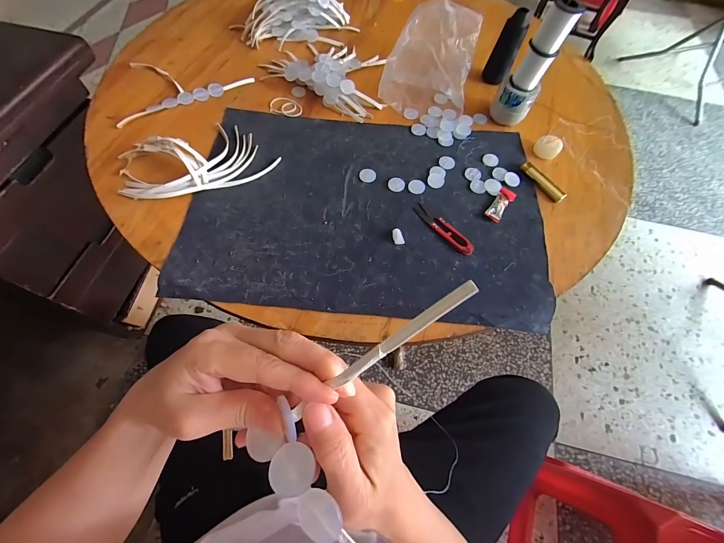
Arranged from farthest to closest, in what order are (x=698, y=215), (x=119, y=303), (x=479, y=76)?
(x=698, y=215), (x=119, y=303), (x=479, y=76)

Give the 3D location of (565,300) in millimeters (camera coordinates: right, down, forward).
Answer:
(759, 107, 1161)

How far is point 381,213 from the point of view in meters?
0.450

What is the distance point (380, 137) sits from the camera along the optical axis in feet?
1.708

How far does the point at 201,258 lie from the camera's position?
1.330ft

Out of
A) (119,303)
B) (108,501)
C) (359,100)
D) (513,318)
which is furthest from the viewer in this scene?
(119,303)

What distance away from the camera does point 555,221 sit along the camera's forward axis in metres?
0.462

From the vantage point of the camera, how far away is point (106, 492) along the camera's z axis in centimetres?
22.4

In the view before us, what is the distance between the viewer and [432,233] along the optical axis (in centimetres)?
44.0

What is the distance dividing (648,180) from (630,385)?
930mm

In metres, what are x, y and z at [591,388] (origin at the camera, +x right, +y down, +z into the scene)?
(0.755, 0.387, 1.026)

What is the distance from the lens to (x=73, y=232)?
2.073 feet

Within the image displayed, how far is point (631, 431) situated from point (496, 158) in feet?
3.485

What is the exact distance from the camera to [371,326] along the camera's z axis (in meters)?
0.378

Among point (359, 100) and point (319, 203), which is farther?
point (359, 100)

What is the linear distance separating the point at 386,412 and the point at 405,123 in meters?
0.496

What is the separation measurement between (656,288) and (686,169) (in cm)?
65.0

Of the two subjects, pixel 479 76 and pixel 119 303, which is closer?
pixel 479 76

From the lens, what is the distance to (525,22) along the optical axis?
514 mm

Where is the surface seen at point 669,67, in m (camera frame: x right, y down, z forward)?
(1.666, -1.106, 1.688)

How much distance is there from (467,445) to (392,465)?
1.190 ft

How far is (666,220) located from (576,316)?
621 millimetres

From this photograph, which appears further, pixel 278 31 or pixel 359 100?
pixel 278 31
